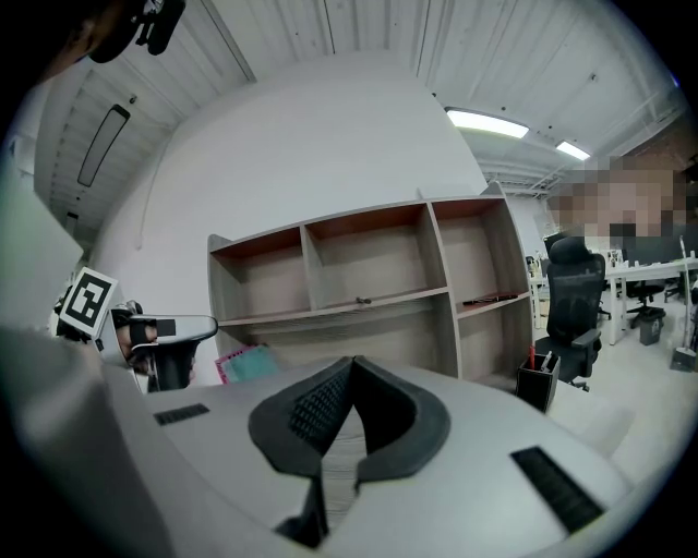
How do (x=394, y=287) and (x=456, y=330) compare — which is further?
(x=394, y=287)

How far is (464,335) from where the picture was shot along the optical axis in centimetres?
44.5

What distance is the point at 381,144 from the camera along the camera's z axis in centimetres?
52.1

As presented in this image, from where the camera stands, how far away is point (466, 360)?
43.7 centimetres

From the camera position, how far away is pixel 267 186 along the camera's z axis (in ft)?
1.768

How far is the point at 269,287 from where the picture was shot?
503mm

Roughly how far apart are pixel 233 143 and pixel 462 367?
1.388 meters

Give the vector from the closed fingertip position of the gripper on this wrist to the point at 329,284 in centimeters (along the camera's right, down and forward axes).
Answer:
(-6.3, -3.0, 38.6)

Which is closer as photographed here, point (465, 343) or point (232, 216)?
point (465, 343)

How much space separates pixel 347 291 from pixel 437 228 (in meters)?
0.298

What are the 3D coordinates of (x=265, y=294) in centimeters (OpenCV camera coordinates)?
(-28.8, 5.7, 50.2)

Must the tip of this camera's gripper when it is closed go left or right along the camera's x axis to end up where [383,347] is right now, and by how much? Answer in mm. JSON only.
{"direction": "right", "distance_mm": 96}

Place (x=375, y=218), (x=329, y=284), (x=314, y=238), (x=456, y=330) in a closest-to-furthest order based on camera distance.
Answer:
(x=456, y=330)
(x=375, y=218)
(x=314, y=238)
(x=329, y=284)

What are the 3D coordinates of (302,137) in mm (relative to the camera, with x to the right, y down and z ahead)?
(-212, -586, 552)

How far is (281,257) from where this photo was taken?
508 millimetres

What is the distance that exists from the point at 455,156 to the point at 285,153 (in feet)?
2.230

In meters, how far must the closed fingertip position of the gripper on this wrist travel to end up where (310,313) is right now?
0.265

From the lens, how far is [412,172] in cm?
50.1

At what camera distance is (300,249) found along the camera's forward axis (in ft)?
1.660

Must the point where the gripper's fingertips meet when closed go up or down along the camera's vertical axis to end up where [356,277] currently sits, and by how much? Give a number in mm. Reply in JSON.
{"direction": "up", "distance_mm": 53}

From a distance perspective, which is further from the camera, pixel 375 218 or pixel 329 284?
pixel 329 284

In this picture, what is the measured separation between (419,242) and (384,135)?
466mm

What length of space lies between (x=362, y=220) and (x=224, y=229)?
550 millimetres

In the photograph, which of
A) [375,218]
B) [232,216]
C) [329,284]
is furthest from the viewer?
[232,216]

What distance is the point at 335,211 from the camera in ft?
1.662

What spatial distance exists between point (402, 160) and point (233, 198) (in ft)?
2.217

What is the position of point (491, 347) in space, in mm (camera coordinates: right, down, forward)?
(462, 234, 431)
